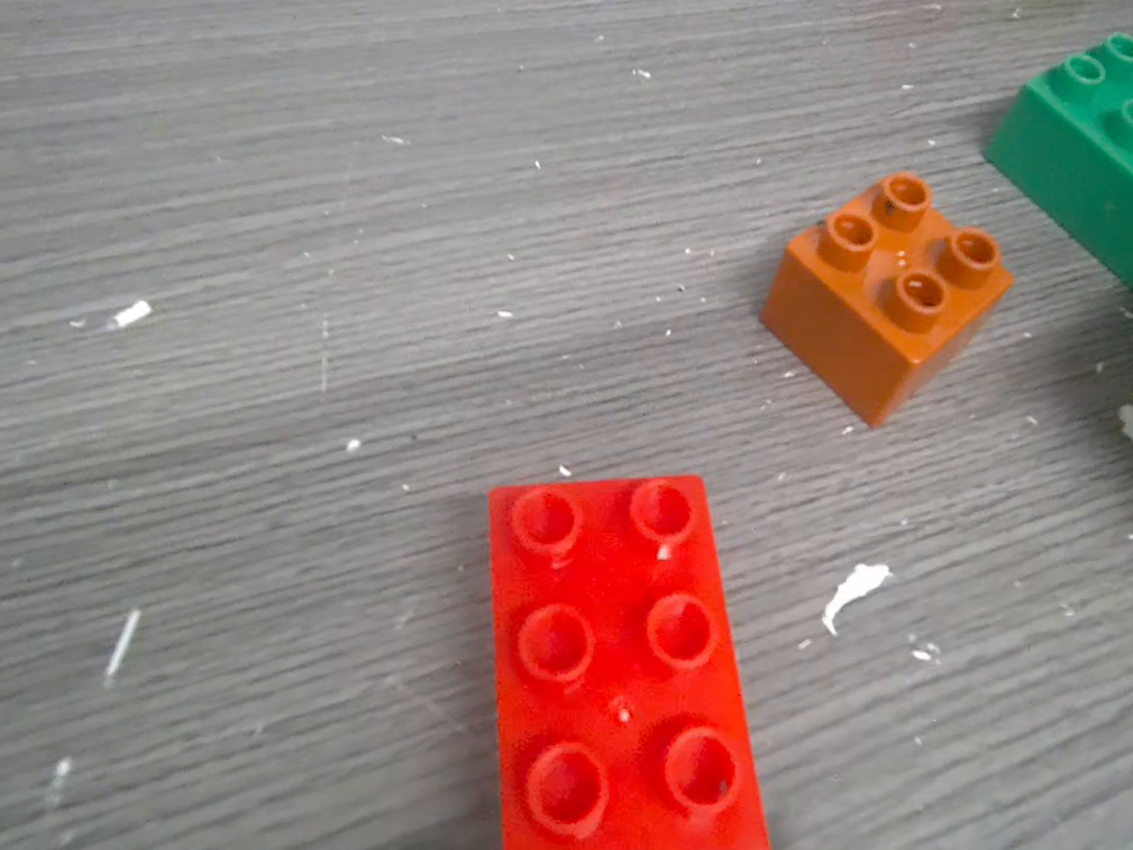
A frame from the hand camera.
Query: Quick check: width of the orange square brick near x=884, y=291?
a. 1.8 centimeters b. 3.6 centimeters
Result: b
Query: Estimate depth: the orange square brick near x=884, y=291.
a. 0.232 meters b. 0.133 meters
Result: b
